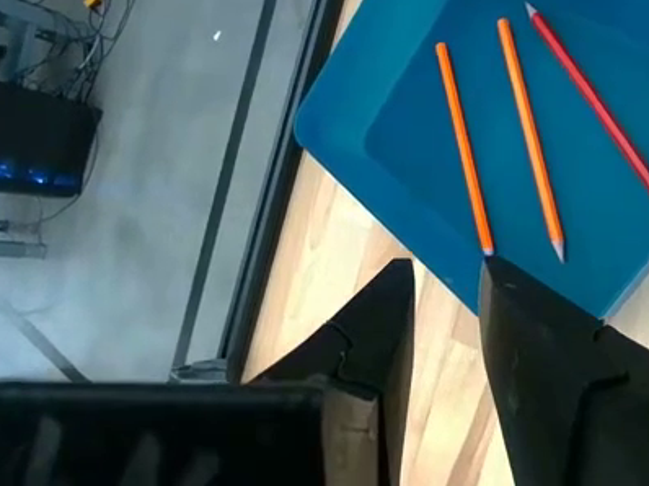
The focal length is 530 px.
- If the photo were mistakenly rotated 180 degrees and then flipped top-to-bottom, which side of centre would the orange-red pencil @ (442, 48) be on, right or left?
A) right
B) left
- B
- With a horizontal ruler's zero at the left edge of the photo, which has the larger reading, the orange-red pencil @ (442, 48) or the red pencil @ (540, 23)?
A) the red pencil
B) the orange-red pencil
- A
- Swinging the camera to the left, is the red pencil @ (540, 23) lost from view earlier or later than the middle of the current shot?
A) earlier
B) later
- A
